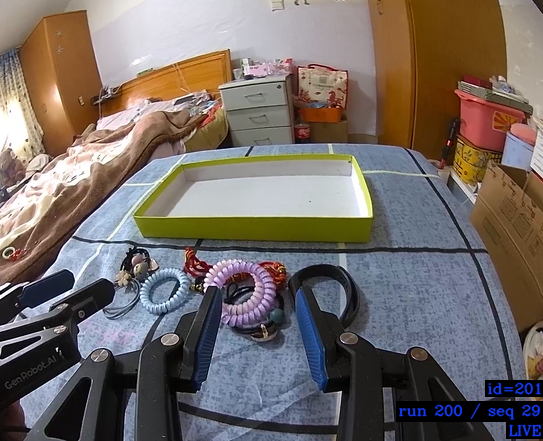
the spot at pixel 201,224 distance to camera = 0.250 m
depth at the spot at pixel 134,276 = 0.224 m
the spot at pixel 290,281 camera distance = 0.195 m
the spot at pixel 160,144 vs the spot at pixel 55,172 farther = The spot at pixel 55,172
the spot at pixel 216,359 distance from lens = 0.154 m
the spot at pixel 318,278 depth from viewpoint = 0.207 m
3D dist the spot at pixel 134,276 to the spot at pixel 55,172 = 1.380 m
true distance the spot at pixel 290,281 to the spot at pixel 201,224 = 0.116 m
